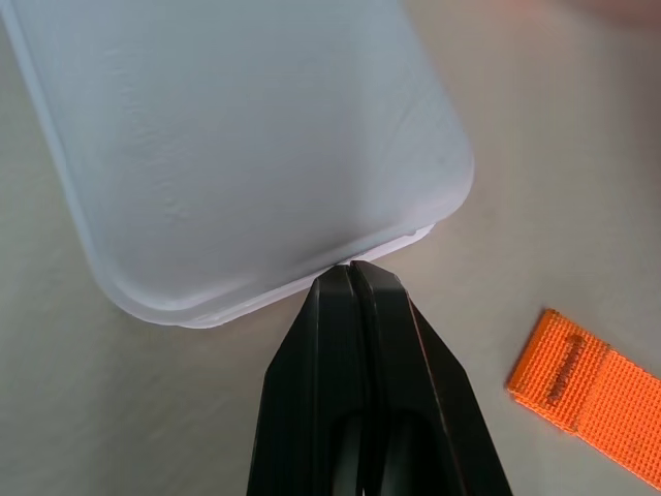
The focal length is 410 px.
- farther from viewpoint the surface at (521,291) vs the surface at (125,239): the surface at (521,291)
- the surface at (372,371) camera depth: 6.1 cm
- spatial distance the surface at (374,66) to the surface at (269,86): 2.6 cm
- the surface at (429,329) depth: 7.0 cm
